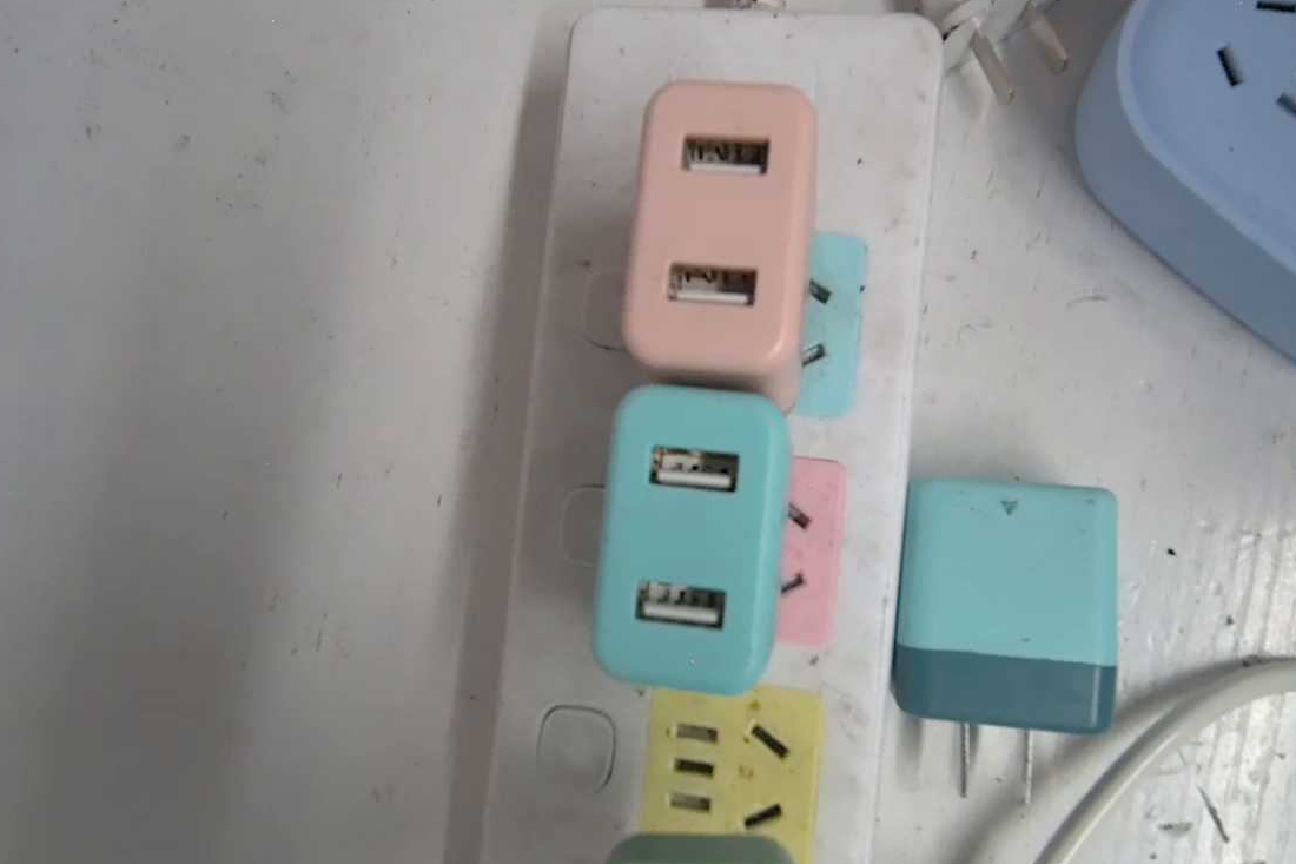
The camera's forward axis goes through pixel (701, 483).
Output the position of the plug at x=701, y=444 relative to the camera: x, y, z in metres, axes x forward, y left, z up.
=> (0.113, 0.000, 0.004)
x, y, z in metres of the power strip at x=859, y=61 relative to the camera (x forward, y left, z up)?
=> (0.158, -0.032, 0.077)
